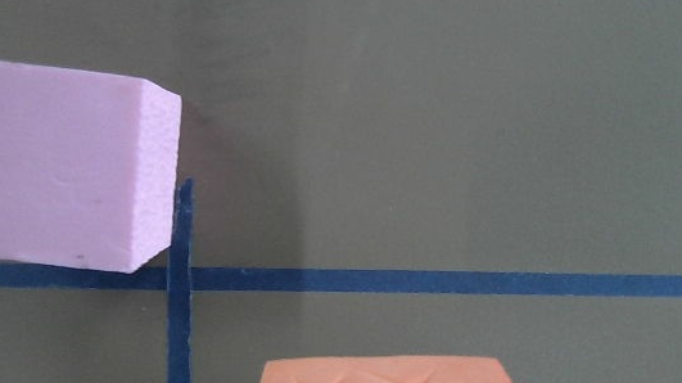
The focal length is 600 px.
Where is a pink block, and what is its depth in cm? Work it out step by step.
Location: (57, 157)
Opposite edges: (41, 262), (61, 70)
Size in the image = sqrt((61 - 41)**2 + (262 - 70)**2) = 193 px
Real size ~ 5.8 cm
Distance from the camera = focal length * real size / size in the image = 600 * 5.8 / 193 = 18.0 cm
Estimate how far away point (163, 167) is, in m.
0.22
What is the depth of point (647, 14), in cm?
25.7
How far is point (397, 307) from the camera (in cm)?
25.6
